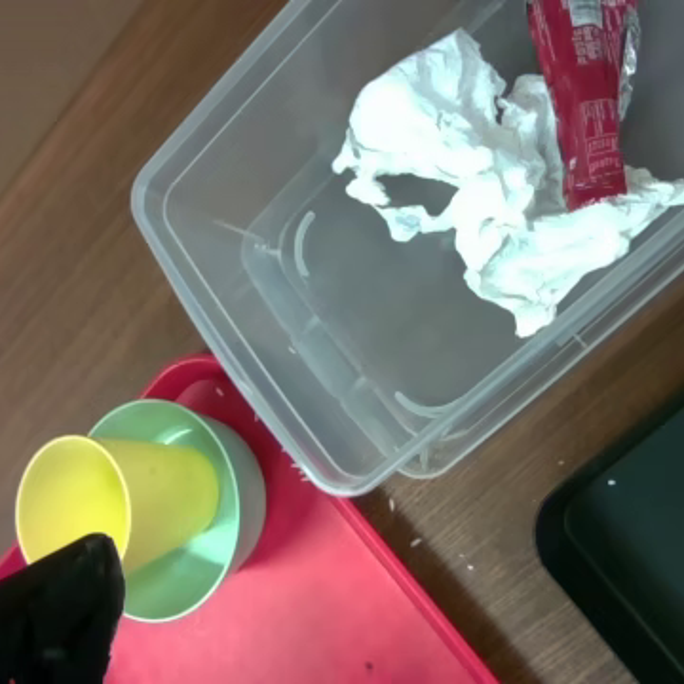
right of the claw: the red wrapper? yes
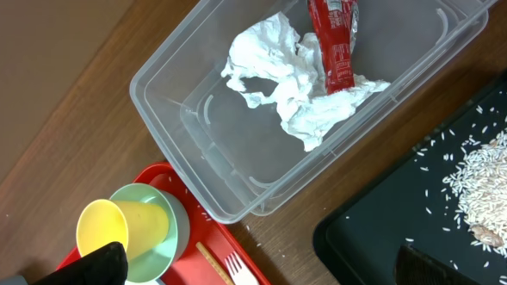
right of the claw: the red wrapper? yes
